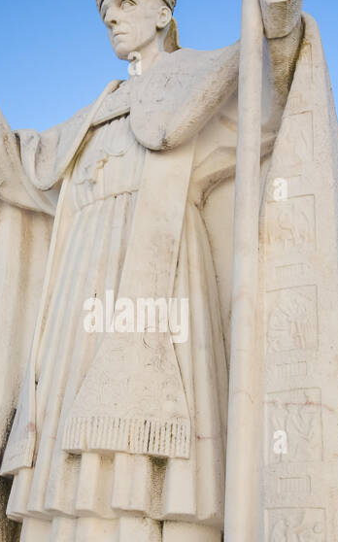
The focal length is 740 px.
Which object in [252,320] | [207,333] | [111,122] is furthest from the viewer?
[111,122]

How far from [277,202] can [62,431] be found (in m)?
1.09

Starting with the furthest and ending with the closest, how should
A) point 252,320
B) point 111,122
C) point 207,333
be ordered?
point 111,122 > point 207,333 > point 252,320

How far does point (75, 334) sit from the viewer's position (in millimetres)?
2856

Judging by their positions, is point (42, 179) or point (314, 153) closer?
point (314, 153)

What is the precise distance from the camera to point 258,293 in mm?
2465

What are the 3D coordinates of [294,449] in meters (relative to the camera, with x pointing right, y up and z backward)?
(0.37, -0.53, -2.14)

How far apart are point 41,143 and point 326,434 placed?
81.4 inches

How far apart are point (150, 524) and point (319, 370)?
78cm

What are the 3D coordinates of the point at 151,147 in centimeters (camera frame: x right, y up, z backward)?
(-7, 48, -300)

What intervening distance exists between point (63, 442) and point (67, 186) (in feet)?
4.27

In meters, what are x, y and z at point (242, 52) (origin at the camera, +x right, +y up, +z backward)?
(0.26, 0.76, -2.73)

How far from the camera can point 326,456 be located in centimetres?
210

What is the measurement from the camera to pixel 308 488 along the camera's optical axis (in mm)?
2070

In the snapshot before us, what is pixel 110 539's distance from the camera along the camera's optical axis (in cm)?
245

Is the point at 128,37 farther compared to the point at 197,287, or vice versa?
the point at 128,37

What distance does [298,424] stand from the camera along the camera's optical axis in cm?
218

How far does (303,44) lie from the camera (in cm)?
288

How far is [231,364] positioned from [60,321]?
0.91m

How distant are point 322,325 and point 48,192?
1.65 meters

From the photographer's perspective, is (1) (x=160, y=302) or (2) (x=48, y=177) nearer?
(1) (x=160, y=302)

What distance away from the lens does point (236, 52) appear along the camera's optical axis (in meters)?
3.00

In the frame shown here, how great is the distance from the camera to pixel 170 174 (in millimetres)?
2999
